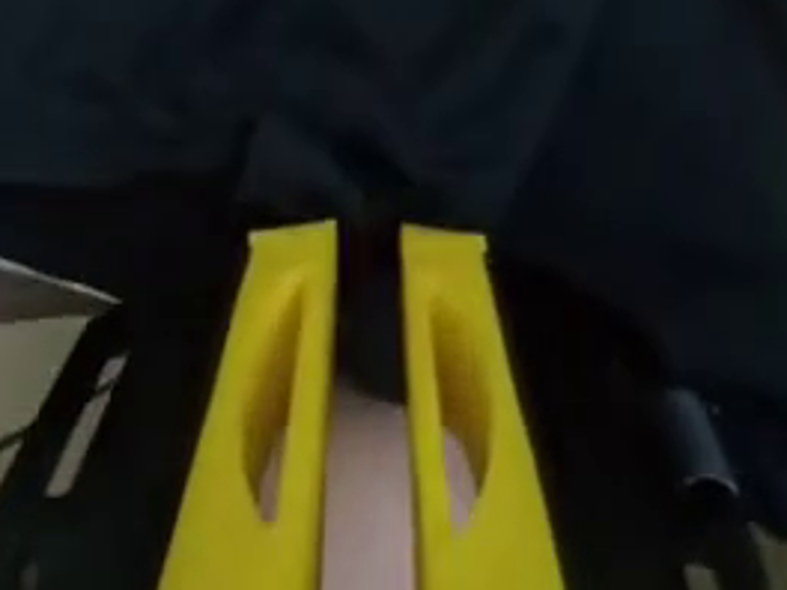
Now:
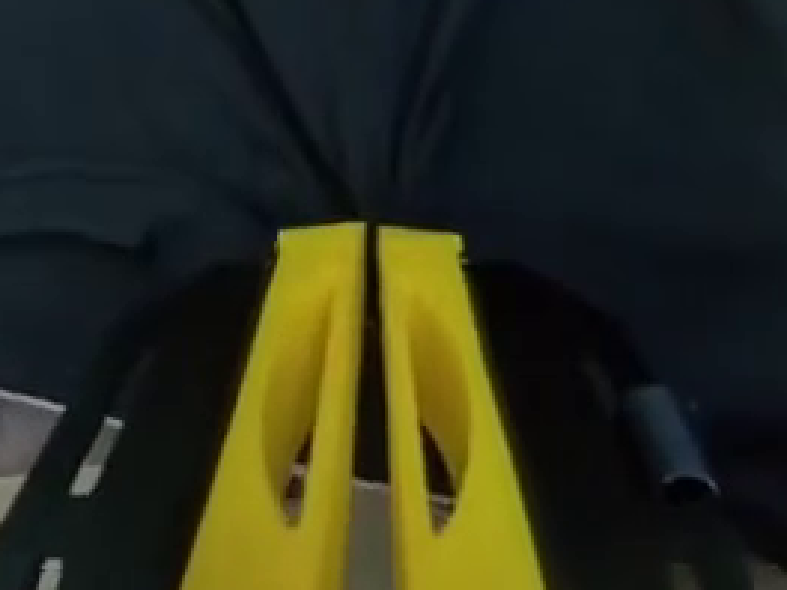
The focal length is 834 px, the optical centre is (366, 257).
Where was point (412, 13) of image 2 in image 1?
[513, 8]
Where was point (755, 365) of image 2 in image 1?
[734, 342]
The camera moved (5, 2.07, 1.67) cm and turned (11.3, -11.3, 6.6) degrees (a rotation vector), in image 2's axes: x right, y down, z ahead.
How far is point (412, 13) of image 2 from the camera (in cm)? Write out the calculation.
Match in image 1: (513, 8)
Lens distortion: small
Corrected for the turn = (513, 8) rotated by (-11.3, 11.3, -6.6) degrees = (660, 146)
Shift in x = 660 - 412 = 248 px
Pixels from centre = 660 - 366 = 294 px
Depth = (focal length · move right - pixels from centre · move ahead) / shift = (834 · 5 - 294 · 1.67) / 248 = (4170 - 490.98) / 248 = 3679.02 / 248 = 14.8 cm
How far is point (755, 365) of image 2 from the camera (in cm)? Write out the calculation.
Match in image 1: (734, 342)
Lens distortion: too large to triangulate
Estimated depth ≈ 12.8 cm
